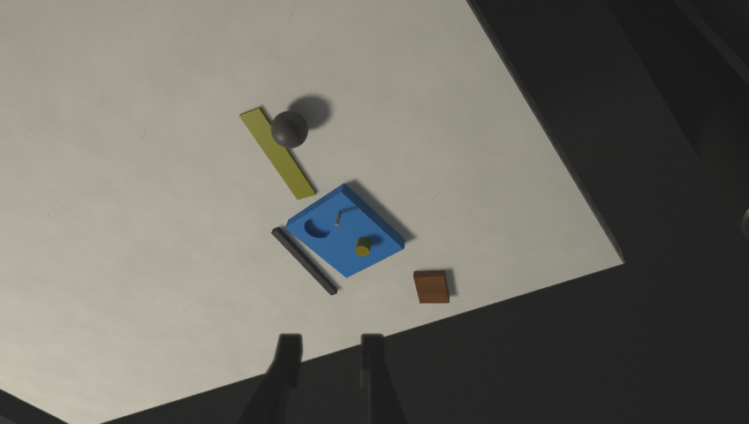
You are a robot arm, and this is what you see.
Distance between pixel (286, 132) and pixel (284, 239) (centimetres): 20 cm
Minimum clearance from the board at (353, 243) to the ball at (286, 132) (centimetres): 8 cm
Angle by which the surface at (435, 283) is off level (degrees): 0 deg
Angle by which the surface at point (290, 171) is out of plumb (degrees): 90 deg
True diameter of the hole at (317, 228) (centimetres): 3 cm
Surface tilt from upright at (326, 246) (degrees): 90 deg
